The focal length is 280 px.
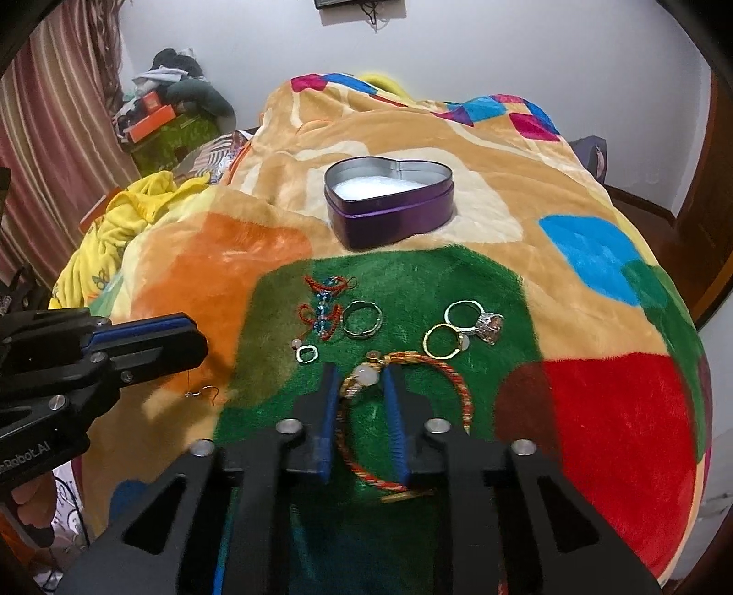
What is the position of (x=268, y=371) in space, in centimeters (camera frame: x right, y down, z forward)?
(-4.2, 3.2, 12.7)

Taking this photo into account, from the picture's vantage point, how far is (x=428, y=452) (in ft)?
0.226

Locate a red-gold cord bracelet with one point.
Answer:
(451, 389)

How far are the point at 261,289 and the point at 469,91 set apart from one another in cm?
146.4

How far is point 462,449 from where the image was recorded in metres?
0.065

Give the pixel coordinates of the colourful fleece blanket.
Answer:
(595, 403)

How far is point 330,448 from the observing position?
7.1 centimetres

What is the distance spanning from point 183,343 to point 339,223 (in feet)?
0.397

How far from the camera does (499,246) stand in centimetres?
16.4

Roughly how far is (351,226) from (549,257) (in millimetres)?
132

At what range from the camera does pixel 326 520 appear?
0.270 ft

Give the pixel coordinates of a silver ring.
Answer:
(361, 319)

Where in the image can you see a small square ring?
(307,354)

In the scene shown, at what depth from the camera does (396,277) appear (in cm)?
16.0

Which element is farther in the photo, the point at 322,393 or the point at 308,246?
the point at 308,246

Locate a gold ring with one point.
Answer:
(442,341)

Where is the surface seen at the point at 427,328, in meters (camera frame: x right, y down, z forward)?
(0.034, 0.012, 0.134)

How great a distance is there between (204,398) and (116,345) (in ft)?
0.160

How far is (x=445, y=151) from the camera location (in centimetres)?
26.0

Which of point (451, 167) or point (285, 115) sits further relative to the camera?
point (285, 115)

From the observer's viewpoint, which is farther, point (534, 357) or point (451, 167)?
point (451, 167)

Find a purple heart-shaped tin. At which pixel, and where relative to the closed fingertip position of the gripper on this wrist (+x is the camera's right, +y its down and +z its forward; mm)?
[390, 214], offset (19, -91, 38)

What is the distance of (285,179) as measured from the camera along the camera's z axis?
0.873 feet
